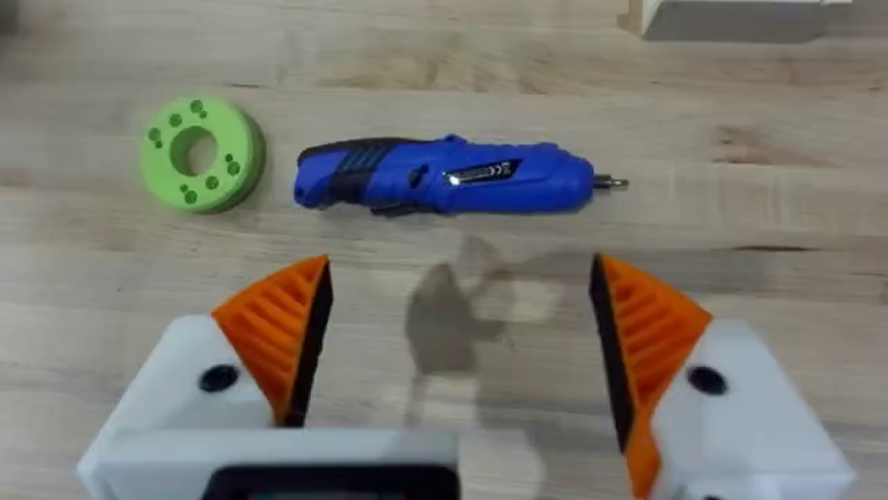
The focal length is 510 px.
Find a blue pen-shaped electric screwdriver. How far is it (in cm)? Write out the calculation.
Position in the image: (398, 175)
Edges: (297, 176), (594, 173)
Size in the image = sqrt((594 - 297)**2 + (176 - 173)**2) = 297 px
Real size ~ 19.8 cm
Depth = focal length * real size / size in the image = 510 * 19.8 / 297 = 34.0 cm
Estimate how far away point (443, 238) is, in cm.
36.9
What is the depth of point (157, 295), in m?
0.39
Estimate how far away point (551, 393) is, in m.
0.35
